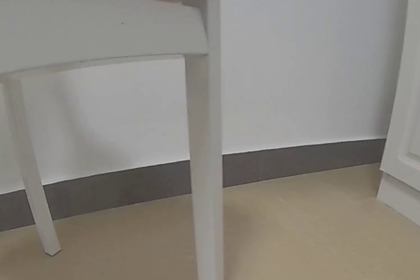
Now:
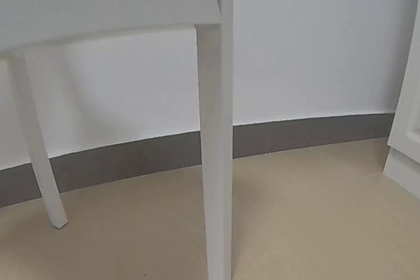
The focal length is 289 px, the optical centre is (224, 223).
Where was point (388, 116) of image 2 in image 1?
[380, 141]
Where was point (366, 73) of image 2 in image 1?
[357, 100]
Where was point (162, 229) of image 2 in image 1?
[155, 257]
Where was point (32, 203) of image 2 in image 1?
[25, 230]
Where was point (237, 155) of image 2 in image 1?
[229, 183]
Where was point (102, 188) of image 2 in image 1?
[96, 216]
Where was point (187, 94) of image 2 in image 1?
[180, 123]
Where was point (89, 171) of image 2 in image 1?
[83, 199]
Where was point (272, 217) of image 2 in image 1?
[266, 245]
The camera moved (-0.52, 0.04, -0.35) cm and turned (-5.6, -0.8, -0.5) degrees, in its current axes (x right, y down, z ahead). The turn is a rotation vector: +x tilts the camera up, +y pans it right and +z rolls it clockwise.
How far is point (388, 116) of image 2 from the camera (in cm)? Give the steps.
Match in image 1: (380, 141)
Lens distortion: too large to triangulate
Depth by eye ≈ 89.5 cm
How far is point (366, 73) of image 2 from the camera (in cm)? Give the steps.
Match in image 1: (357, 100)
Lens distortion: too large to triangulate
Depth by eye ≈ 76.8 cm
